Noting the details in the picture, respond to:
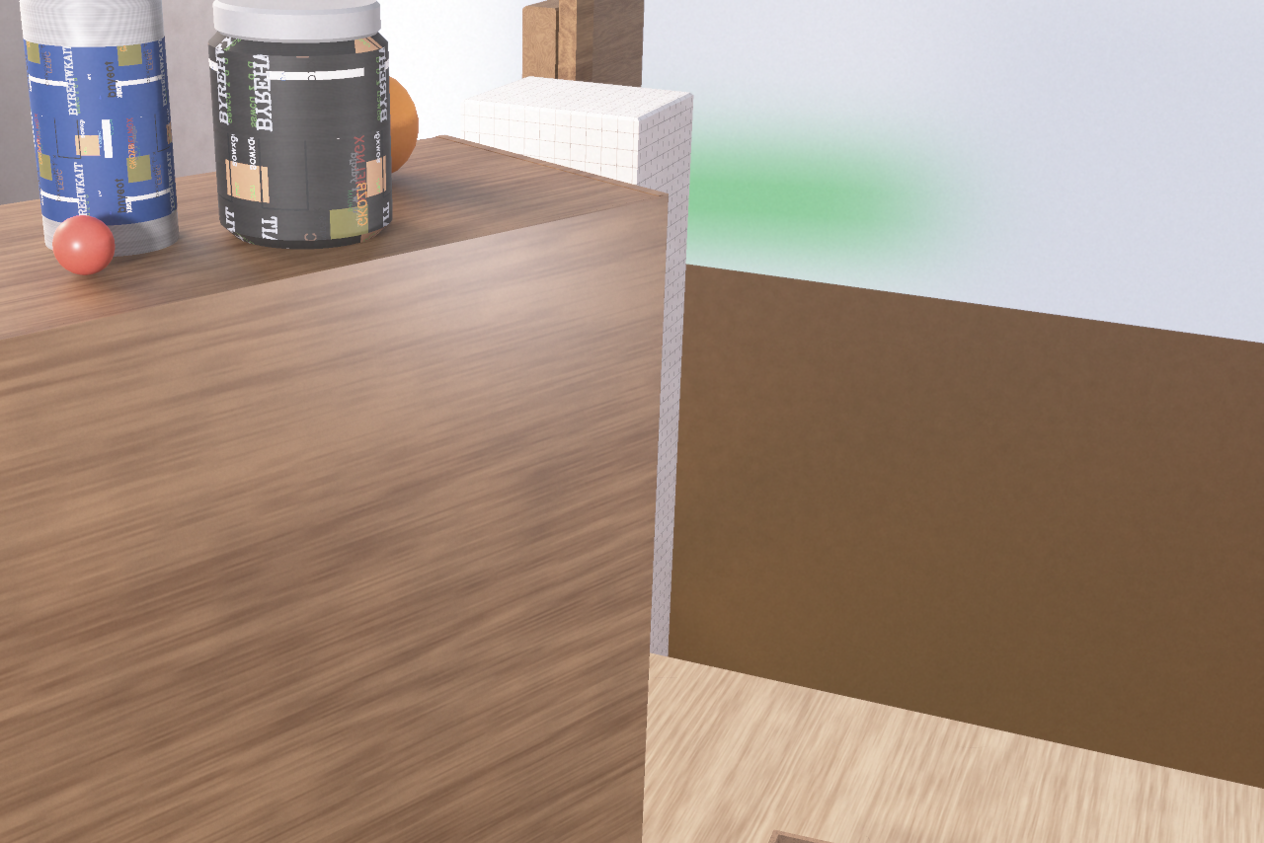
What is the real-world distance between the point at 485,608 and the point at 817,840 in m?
0.413

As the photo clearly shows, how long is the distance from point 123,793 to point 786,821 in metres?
0.766

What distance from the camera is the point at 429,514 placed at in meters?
0.838

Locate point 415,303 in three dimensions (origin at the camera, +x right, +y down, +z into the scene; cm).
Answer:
(-10.6, -5.8, 79.1)

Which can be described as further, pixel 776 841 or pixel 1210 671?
pixel 1210 671

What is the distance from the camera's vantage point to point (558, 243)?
849 mm

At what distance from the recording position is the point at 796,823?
4.577 feet

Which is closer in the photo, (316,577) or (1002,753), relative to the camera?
(316,577)

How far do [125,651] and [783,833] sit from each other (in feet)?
1.974

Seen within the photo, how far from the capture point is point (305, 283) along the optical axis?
0.741 meters

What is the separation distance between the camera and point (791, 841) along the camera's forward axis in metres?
1.180

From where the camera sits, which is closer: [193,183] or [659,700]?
[193,183]

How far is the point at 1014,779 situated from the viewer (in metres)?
1.469

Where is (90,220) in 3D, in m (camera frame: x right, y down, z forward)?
(-0.241, -0.089, 0.717)

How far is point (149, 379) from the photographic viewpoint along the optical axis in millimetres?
696

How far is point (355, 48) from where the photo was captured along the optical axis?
29.60 inches

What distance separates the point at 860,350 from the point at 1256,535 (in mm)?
1449
